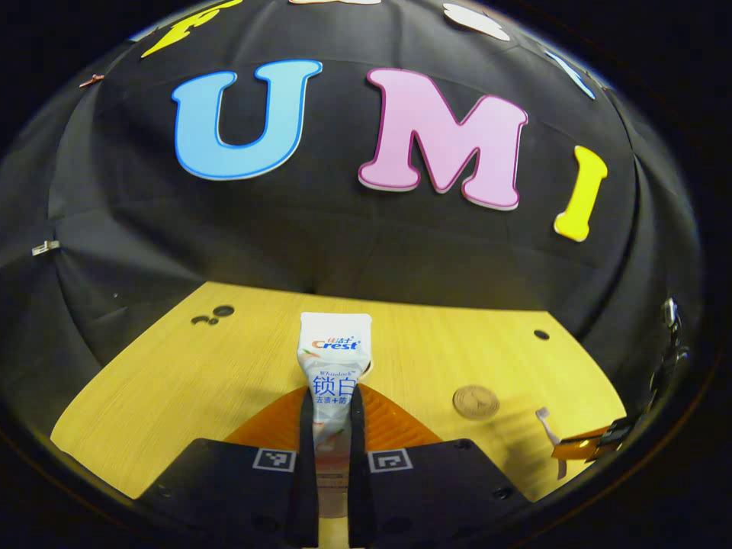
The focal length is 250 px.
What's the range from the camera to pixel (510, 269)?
21.5 in.
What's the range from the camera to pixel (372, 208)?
18.6 in.
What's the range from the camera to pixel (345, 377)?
4.9 in.
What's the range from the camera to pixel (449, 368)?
16.4 in.
